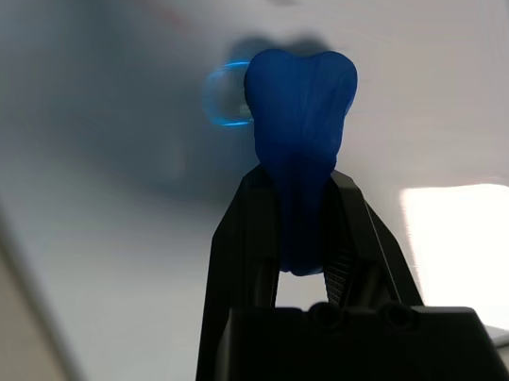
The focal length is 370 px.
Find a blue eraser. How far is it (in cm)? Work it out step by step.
Pixel: (299, 97)
Edges: (291, 272), (302, 57)
Apparent size = sqrt((302 - 291)^2 + (272 - 57)^2) = 215 px
Real size ≈ 7.2 cm
Distance = focal length * real size / apparent size = 370 * 7.2 / 215 = 12.4 cm
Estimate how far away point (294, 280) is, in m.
0.159
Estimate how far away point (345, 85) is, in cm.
12.6
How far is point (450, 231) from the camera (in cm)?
17.4
